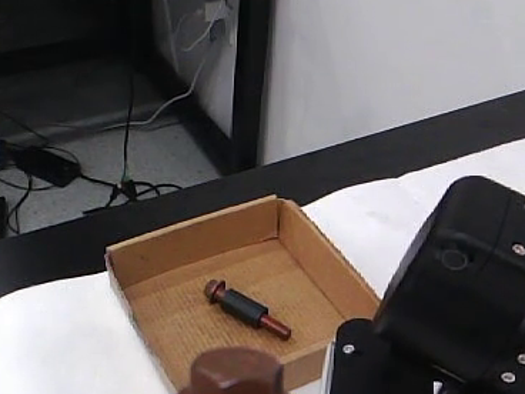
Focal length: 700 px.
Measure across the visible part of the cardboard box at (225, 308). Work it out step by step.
True span ~ 16.4 cm
Edge pixels: (143, 336), (352, 267)
Span in pixels = sqrt((352 - 143)**2 + (336 - 267)**2) = 220 px
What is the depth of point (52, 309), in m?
0.54
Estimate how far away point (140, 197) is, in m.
1.77
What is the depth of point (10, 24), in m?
2.37
